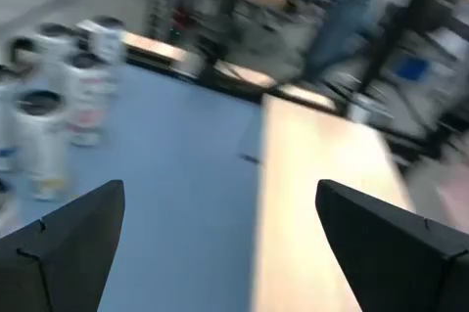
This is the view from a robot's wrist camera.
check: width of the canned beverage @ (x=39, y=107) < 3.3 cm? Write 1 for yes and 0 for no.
0

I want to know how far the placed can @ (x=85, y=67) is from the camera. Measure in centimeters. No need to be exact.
49 cm

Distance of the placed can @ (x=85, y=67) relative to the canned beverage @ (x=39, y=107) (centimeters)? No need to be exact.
12 cm

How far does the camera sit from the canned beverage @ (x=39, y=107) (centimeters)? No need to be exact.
39 cm

